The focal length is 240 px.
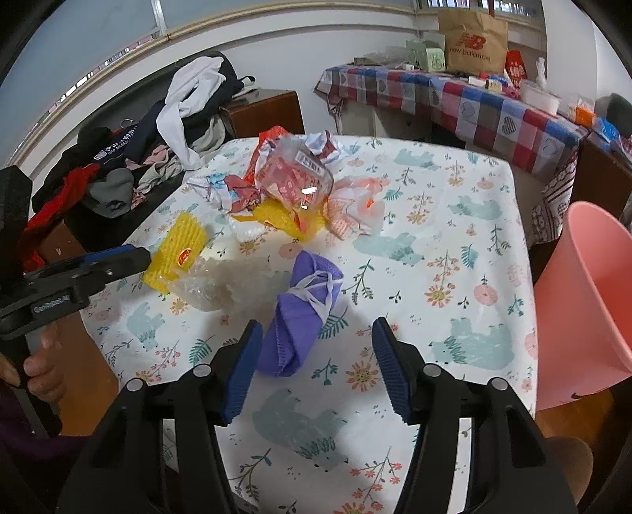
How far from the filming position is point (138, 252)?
148mm

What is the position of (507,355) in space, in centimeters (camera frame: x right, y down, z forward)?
(13.2, 6.6, 12.0)

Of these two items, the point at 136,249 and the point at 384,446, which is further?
the point at 136,249

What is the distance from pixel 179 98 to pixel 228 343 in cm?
84.8

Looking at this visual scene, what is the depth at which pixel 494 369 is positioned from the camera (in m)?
0.12

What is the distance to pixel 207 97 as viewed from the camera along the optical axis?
0.58 metres

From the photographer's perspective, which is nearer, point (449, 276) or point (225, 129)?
point (449, 276)

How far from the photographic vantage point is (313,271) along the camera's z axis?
185 millimetres

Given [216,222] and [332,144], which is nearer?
[332,144]

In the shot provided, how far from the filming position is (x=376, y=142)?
1.090ft

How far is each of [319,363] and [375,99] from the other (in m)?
1.14

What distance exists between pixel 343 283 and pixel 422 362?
0.380 feet

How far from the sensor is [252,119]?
1.653 feet

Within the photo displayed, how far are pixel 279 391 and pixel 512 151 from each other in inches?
32.43

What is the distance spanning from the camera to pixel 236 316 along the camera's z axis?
188 millimetres

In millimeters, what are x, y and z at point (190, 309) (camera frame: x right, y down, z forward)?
(-116, 45, 199)

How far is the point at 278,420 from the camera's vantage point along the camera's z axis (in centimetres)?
12.9

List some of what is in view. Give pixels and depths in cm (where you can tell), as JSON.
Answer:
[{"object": "table", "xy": [454, 245], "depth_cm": 19.9}, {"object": "high window", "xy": [466, 4]}, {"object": "checked cloth", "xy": [474, 99], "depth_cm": 51.1}, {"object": "purple mask", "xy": [300, 312], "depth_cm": 15.4}]
